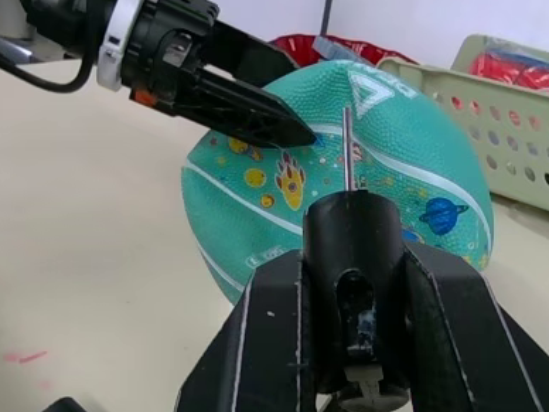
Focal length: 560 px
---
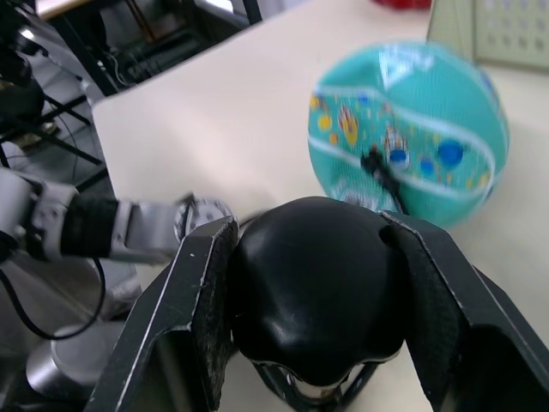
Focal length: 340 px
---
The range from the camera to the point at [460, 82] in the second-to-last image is 495 mm.
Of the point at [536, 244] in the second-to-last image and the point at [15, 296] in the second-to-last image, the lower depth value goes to the point at [15, 296] in the second-to-last image.
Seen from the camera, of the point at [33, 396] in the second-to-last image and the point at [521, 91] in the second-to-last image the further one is the point at [521, 91] in the second-to-last image.
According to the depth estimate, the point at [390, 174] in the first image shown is 271 mm from the camera.
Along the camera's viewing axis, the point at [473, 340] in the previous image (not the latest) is 65 mm out.
